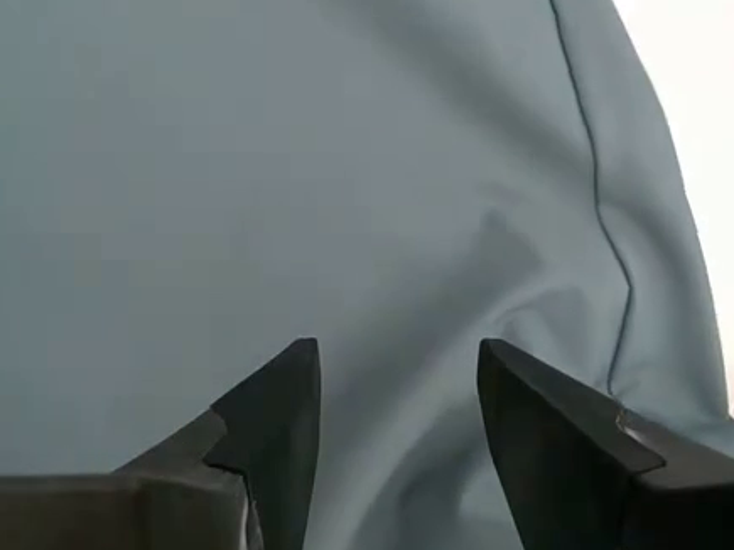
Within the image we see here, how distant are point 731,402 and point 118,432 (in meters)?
0.247

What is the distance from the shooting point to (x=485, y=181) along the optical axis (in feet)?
0.629

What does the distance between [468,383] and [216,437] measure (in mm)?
123

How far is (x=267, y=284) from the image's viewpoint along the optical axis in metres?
0.154

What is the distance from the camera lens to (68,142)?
5.20 inches

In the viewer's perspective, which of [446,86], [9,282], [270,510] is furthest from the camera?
[446,86]

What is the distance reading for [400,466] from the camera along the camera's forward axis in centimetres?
16.6

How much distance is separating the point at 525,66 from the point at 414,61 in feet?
0.148

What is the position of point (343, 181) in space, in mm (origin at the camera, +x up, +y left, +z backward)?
(29, 7, -167)

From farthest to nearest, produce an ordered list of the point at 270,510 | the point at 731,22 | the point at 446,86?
the point at 731,22 → the point at 446,86 → the point at 270,510

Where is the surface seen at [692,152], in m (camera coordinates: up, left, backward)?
(0.054, -0.143, -0.244)

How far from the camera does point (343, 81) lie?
0.167m

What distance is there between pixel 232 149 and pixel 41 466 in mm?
92

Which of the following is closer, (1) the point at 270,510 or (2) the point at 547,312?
(1) the point at 270,510

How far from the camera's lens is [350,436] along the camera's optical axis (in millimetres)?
162

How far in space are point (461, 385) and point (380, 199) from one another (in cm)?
6.5

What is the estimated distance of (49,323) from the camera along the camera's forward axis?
0.411ft

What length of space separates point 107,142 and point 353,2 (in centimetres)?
8.9

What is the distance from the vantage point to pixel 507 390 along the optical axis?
0.091 m

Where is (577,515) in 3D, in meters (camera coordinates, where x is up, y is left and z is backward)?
(-0.030, -0.027, -0.070)

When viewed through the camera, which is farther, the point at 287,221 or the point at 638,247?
the point at 638,247

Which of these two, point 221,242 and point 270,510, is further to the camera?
point 221,242

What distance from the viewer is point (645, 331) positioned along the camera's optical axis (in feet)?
0.720
